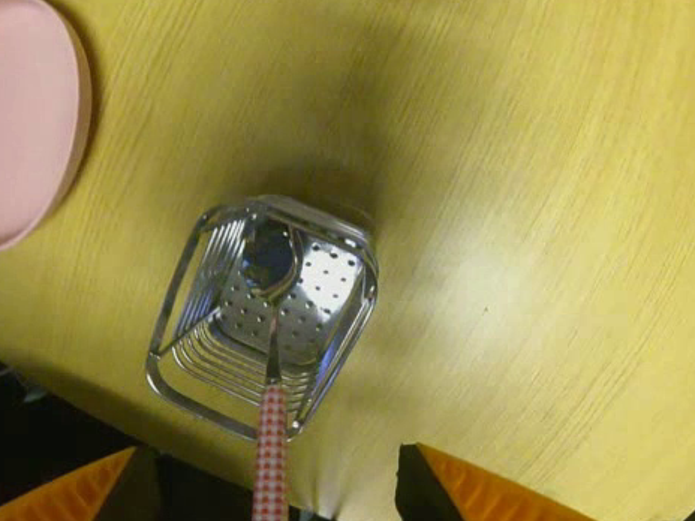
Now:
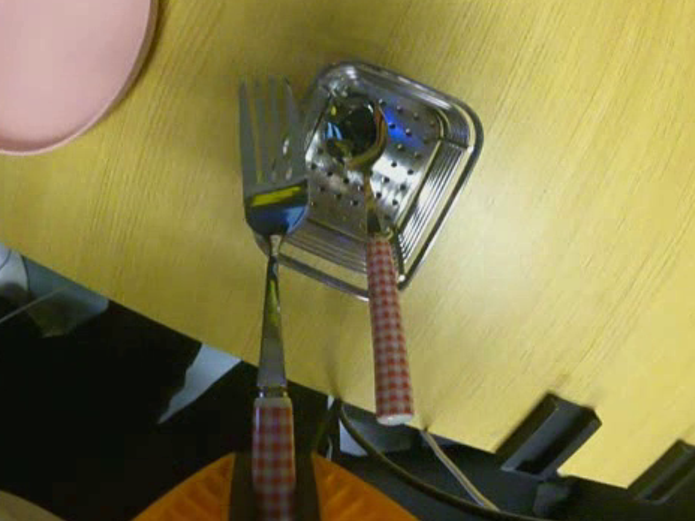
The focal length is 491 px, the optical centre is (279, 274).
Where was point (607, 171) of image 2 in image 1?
[562, 277]
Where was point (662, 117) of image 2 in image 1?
[631, 211]
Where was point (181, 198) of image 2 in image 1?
[115, 306]
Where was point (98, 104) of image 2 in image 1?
[36, 208]
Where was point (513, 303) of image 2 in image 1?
[454, 417]
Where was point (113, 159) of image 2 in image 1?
[51, 263]
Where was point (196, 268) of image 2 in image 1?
[132, 374]
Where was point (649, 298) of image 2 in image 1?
[609, 405]
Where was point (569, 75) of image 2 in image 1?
[522, 173]
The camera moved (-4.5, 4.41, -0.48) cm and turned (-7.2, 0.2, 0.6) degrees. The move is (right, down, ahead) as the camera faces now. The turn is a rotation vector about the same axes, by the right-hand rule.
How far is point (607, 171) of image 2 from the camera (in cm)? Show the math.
Match in image 1: (562, 277)
Lens distortion: too large to triangulate
Estimated depth ~ 25.6 cm
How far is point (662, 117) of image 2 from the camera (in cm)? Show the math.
Match in image 1: (631, 211)
Lens distortion: too large to triangulate
Estimated depth ~ 23.4 cm
